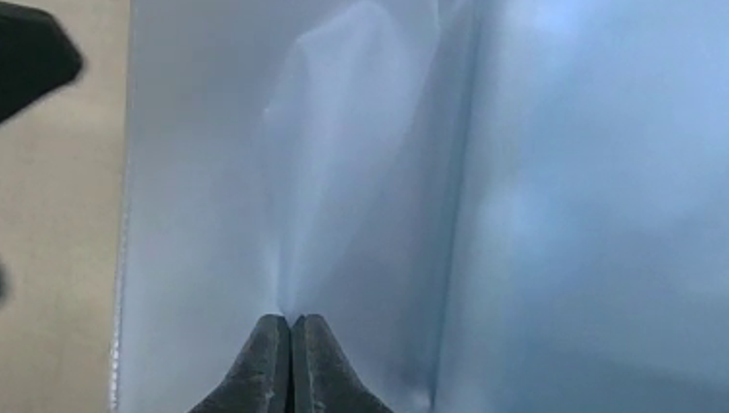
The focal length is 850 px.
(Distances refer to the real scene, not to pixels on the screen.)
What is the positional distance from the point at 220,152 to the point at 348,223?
0.086 feet

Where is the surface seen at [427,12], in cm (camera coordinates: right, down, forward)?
(1.1, -3.4, 15.2)

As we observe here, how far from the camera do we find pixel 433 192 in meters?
0.16

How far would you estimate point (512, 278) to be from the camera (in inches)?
6.14

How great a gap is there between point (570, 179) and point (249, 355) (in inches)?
2.57

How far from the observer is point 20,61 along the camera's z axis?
15.1 cm

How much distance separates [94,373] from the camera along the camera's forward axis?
0.24 metres

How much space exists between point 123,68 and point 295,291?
10.2 centimetres

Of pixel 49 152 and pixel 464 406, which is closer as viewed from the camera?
pixel 464 406

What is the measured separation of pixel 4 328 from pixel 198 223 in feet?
0.52

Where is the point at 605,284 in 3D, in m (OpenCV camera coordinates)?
(0.041, 0.013, 0.146)

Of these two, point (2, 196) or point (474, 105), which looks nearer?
point (474, 105)

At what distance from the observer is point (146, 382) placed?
151 mm

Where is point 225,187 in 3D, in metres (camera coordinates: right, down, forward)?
(-0.025, -0.003, 0.150)

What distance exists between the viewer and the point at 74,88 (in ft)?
0.77

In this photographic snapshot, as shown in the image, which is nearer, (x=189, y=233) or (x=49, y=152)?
(x=189, y=233)

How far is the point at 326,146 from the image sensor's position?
0.493 feet

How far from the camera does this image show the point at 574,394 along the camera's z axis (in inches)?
5.92

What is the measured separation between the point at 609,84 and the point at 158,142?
78 mm

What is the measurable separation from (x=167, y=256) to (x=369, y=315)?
0.126 ft

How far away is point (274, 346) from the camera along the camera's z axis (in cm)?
12.4
